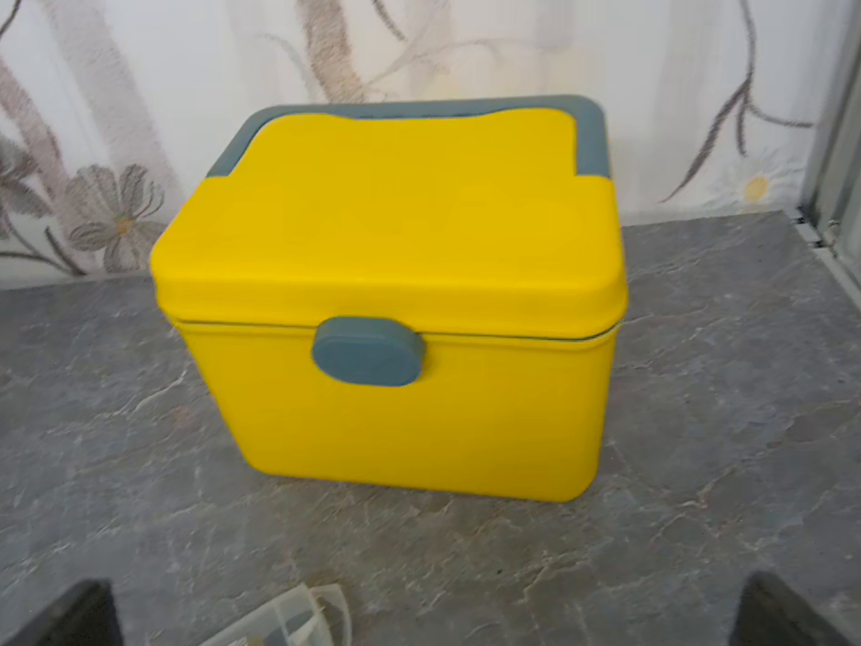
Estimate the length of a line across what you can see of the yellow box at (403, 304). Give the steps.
True size ≈ 19.8 cm
Opposite edges: (167, 314), (626, 295)
Size in the image = √((626 - 167)² + (314 - 295)²) = 459 px
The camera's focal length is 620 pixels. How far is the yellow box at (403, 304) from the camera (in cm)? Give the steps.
Distance = focal length × true size / size in the image = 620 × 19.8 / 459 = 26.7 cm
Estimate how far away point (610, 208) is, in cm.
27.0
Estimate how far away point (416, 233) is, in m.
0.28
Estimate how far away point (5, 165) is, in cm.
50.3
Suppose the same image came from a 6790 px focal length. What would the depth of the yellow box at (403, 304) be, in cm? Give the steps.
Distance = focal length × true size / size in the image = 6790 × 19.8 / 459 = 292.9 cm
